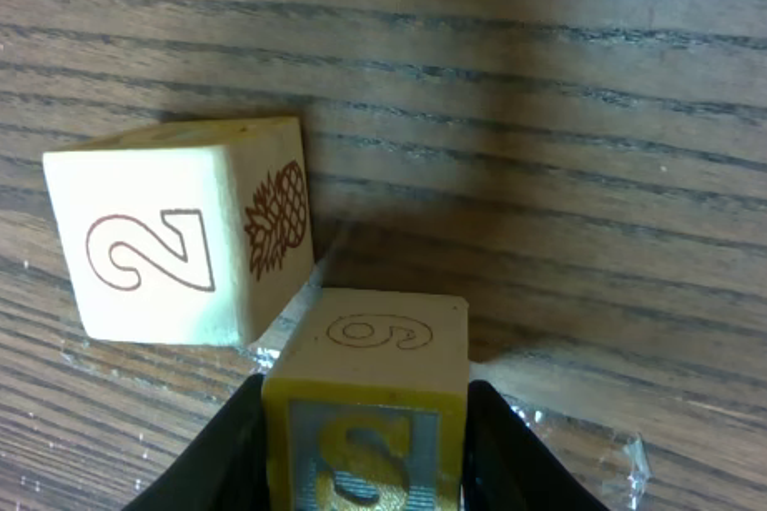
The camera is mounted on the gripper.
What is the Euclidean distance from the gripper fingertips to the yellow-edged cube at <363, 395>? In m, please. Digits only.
0.022

